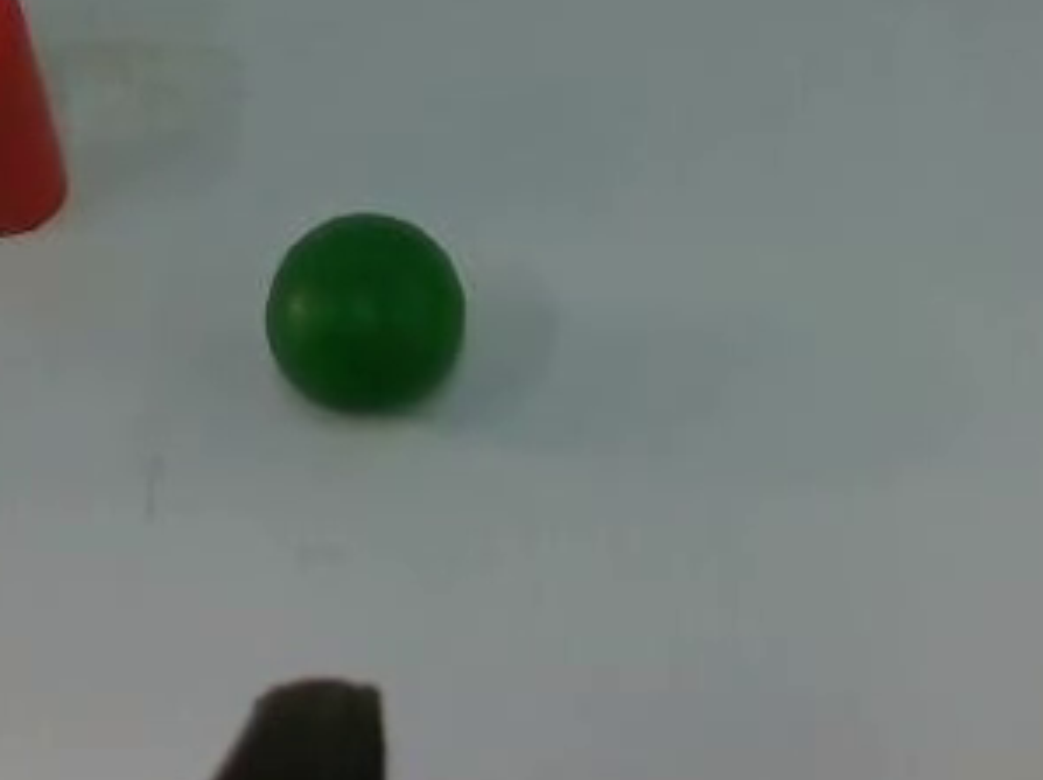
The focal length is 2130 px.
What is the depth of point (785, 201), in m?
0.516
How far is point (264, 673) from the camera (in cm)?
43.5
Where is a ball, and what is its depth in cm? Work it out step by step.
Location: (365, 295)
Endpoints: (267, 313), (463, 313)
Apparent size = 463 − 267 = 196 px
True size ≈ 4.3 cm
Depth = focal length × true size / apparent size = 2130 × 4.3 / 196 = 46.7 cm
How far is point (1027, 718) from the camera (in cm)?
42.5
